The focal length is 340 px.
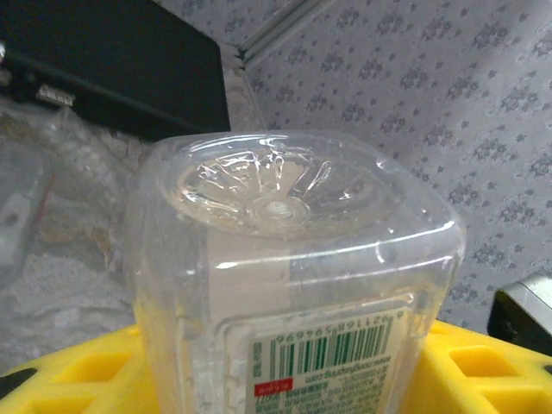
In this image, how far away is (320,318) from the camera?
57 mm

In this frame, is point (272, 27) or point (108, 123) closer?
point (108, 123)

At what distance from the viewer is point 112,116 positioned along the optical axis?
0.408 meters

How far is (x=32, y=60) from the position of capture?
32.2 cm

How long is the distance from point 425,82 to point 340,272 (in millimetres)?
654

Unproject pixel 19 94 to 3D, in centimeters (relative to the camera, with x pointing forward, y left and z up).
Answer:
(34.2, 26.7, 11.6)

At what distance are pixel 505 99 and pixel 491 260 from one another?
27.6 cm

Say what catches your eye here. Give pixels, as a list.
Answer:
- clear bottle (294, 284)

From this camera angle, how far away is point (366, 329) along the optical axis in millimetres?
60

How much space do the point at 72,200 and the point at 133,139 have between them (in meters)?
0.125

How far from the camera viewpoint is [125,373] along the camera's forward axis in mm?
62

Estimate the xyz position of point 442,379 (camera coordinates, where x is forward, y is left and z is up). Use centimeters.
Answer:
(6.2, -3.0, -3.2)

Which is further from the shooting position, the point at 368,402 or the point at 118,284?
the point at 118,284

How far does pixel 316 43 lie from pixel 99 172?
0.539 m

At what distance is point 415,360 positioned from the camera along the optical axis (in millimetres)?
72

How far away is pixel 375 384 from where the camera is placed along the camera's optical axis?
67 millimetres

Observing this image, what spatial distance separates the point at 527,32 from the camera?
20.55 inches
